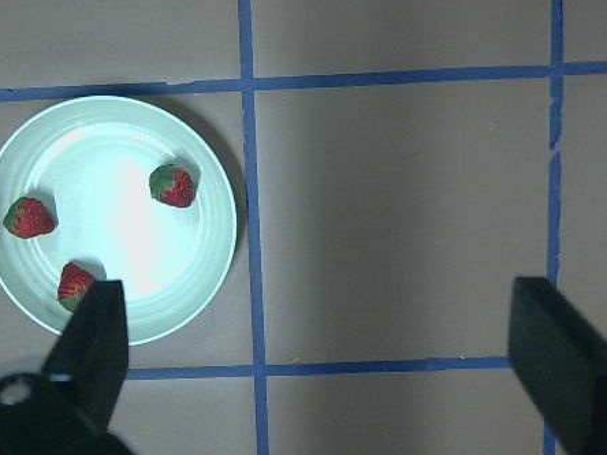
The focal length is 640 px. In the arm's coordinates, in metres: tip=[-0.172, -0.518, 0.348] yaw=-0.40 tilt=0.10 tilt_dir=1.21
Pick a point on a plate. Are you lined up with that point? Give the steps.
Plate: pixel (118, 222)
Going straight down, the gripper lands at: (297, 141)
Gap right in the image: about -0.145 m
Gap up in the image: about -0.062 m
Image right, in the arm's axes = (cos(yaw), sin(yaw)) = (cos(-0.40), sin(-0.40)) = (0.921, -0.389)
Image up, in the arm's axes = (-sin(yaw), cos(yaw)) = (0.389, 0.921)
Move = gap right * image right + gap up * image up = -0.145 * (0.921, -0.389) + (-0.062) * (0.389, 0.921) = (-0.158, -0.001) m
Target = tip + move = (-0.172, -0.518) + (-0.158, -0.001) = (-0.330, -0.519) m
Distance to move = sqrt((-0.158)^2 + (-0.001)^2) = 0.158 m
Lined up (within 0.02 m)? 0.158 >= 0.02, so no
